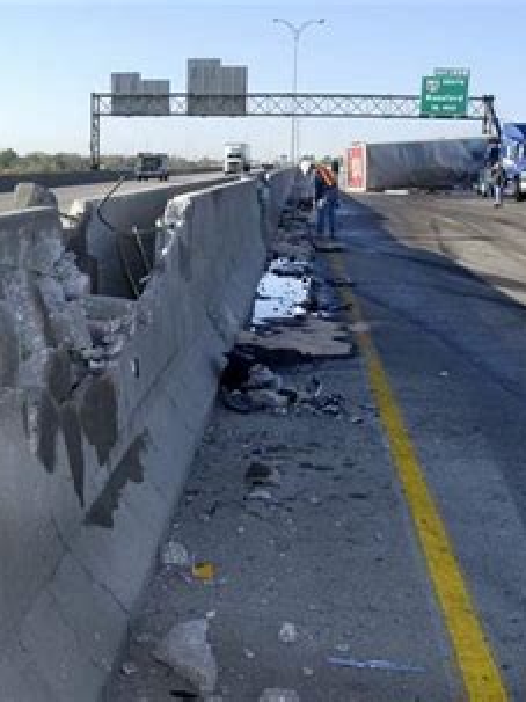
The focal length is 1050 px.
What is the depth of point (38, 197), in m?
7.12
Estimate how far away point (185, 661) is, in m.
3.92
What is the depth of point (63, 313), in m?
5.31
